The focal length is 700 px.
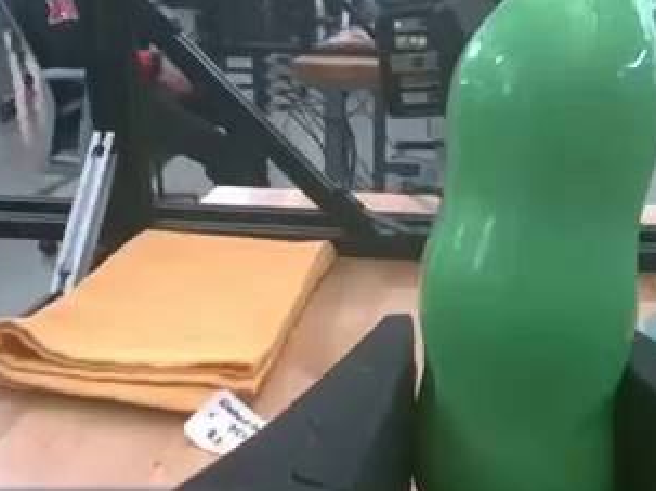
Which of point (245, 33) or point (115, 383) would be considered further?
point (245, 33)

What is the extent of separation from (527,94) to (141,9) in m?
0.590

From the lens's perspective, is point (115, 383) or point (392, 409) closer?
point (392, 409)

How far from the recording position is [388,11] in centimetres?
36.4

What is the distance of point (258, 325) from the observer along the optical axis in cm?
48.9

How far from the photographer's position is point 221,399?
1.394 feet

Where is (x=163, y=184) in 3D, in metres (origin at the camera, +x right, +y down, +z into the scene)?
(-0.161, -0.061, 0.732)

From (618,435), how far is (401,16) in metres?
0.312

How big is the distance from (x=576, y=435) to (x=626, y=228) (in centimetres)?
2.5

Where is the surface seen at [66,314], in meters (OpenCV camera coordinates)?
(-0.180, 0.048, 0.519)

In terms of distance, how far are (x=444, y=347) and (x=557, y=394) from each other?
0.047ft

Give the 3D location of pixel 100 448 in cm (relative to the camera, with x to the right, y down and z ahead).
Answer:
(-12.4, 11.3, 41.1)

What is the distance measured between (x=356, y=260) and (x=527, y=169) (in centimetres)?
56.7

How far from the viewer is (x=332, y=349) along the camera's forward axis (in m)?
0.500

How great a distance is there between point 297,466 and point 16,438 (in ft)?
1.346

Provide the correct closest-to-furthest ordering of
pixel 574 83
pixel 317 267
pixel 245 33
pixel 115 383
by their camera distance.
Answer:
pixel 574 83
pixel 115 383
pixel 317 267
pixel 245 33

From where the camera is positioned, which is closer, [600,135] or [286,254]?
[600,135]

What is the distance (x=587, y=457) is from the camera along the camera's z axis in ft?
0.266

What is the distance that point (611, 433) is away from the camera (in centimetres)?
8.4

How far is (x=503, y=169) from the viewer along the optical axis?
7.8 centimetres

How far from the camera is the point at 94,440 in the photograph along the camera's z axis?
1.369 feet

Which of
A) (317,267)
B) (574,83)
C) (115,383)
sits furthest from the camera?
(317,267)

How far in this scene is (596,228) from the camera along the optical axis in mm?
76
